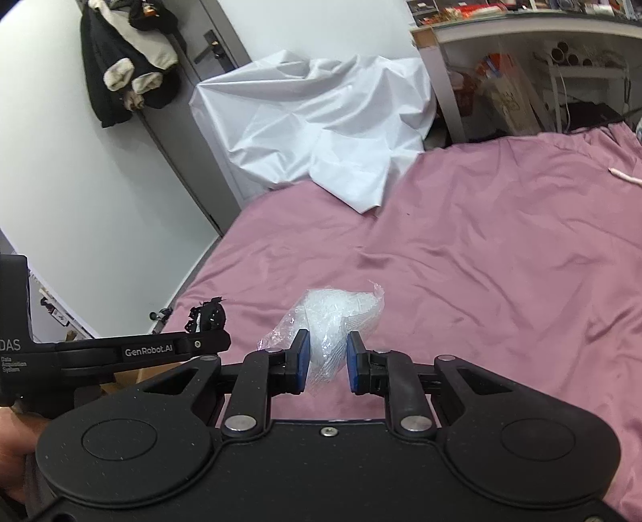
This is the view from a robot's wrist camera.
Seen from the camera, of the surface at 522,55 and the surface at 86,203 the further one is the surface at 86,203.
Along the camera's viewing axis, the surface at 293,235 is 51cm out.
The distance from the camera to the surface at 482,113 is 72cm.
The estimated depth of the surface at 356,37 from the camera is 77cm.
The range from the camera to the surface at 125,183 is 122cm.
